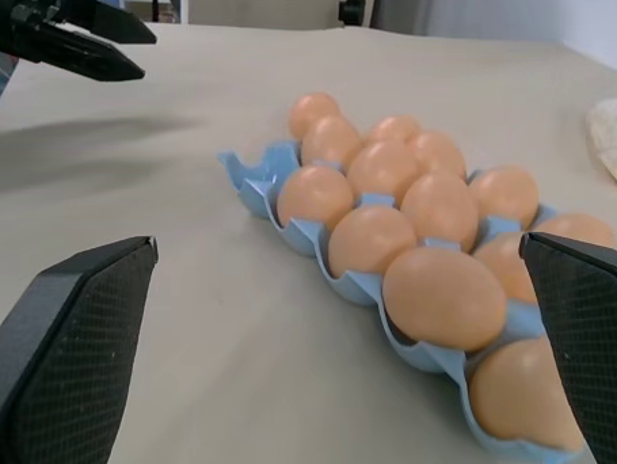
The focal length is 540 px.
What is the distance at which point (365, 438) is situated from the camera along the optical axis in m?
0.206

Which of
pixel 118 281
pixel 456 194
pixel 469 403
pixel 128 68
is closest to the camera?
pixel 118 281

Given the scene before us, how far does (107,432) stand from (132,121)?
1.245ft

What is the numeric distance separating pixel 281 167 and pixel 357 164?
4.8 centimetres

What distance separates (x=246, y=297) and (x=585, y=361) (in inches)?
7.89

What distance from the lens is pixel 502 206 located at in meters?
0.299

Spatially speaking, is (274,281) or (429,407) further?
(274,281)

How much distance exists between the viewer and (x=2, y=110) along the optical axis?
411mm

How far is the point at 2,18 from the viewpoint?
336mm

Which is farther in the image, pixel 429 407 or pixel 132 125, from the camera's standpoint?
pixel 132 125

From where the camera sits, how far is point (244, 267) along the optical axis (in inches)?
11.37

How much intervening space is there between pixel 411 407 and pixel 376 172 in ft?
0.445

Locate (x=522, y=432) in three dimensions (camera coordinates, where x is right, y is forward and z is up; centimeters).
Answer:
(7.5, 18.8, -7.0)

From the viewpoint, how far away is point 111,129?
1.341 feet

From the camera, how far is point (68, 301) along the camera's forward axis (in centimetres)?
7.0

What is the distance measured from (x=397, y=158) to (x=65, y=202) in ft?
0.651

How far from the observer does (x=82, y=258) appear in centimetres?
8.3

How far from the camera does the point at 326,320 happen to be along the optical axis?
0.858 ft

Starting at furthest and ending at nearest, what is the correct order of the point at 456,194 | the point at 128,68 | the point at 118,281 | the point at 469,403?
the point at 128,68 > the point at 456,194 > the point at 469,403 > the point at 118,281

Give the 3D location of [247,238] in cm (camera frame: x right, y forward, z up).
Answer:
(-3.5, 31.2, -0.3)

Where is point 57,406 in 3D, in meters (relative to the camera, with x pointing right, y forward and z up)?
(-0.030, 0.065, -0.021)

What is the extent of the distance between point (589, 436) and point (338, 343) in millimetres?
170

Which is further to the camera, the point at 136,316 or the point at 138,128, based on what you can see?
the point at 138,128
